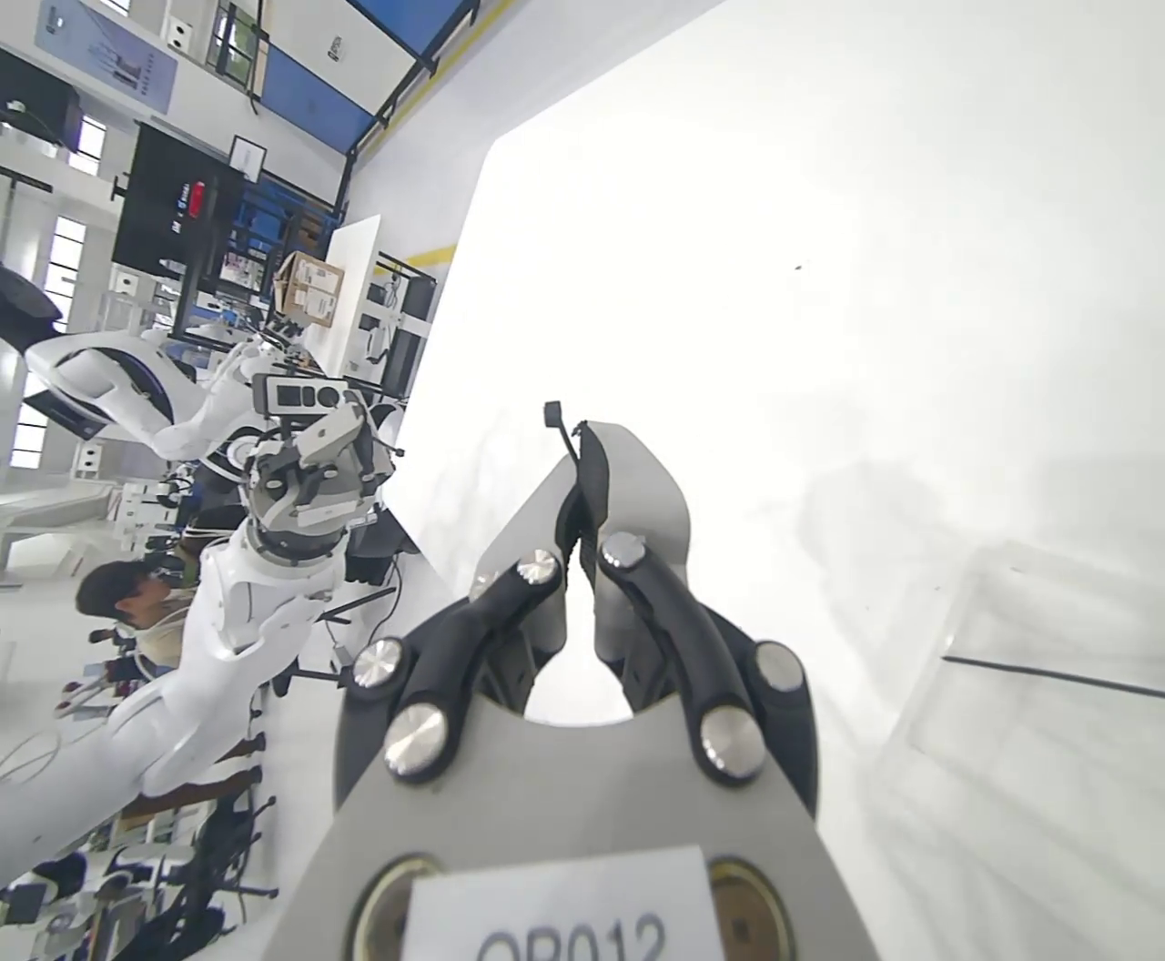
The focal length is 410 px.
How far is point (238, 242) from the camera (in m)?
3.638
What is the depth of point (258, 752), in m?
3.723
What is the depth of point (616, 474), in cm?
10.0
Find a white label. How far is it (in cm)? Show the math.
Location: (644, 905)
Endpoints: (410, 904), (712, 904)
Span in pixels = 712 - 410 = 302 px
Real span: about 3.3 cm
Distance = focal length * real span / span in pixels = 410 * 3.3 / 302 = 4.5 cm
